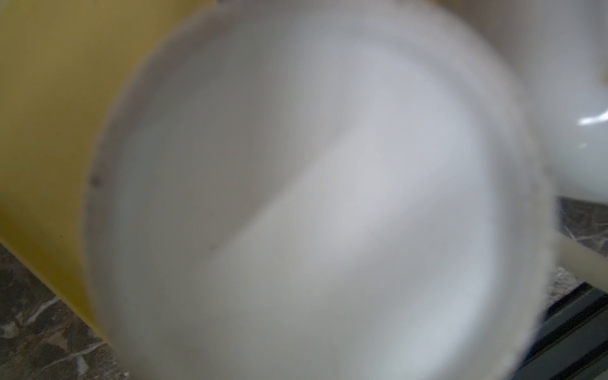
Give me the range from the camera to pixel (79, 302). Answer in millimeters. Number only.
136
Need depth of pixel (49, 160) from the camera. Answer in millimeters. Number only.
132
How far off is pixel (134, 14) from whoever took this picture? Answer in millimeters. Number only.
121
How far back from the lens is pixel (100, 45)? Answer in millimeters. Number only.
123
